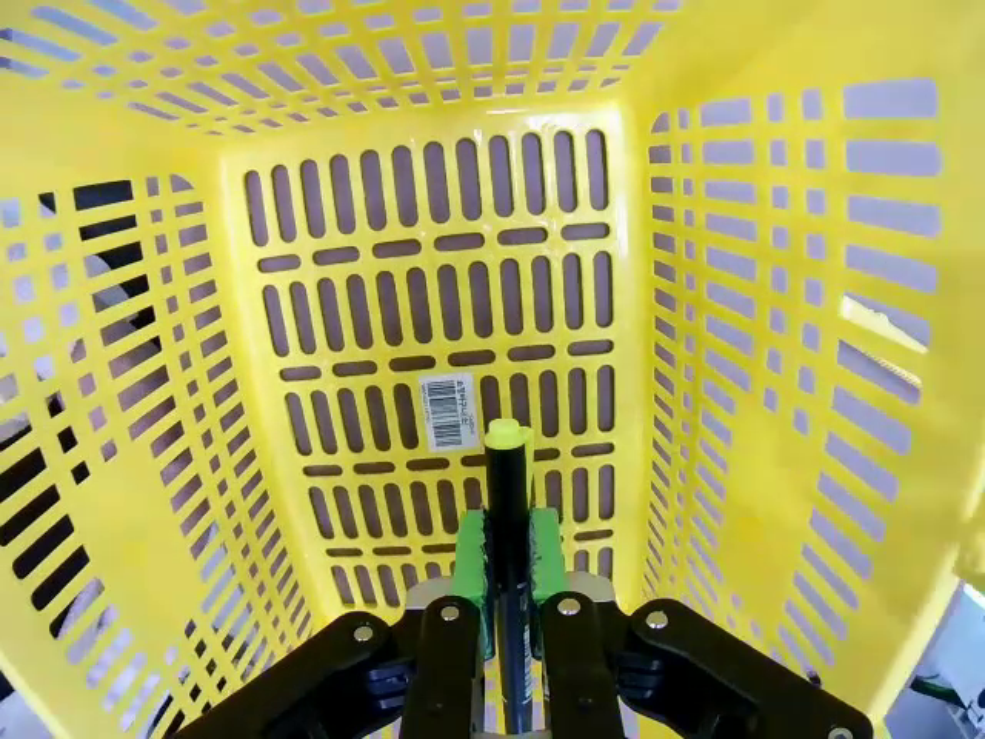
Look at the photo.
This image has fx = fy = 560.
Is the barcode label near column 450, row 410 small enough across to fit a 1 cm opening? no
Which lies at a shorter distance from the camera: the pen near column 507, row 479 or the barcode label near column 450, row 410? I'd say the pen.
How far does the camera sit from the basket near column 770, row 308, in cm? Close to 14.7 cm.
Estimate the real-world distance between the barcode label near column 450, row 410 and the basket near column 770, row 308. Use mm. I'd say 157 mm.
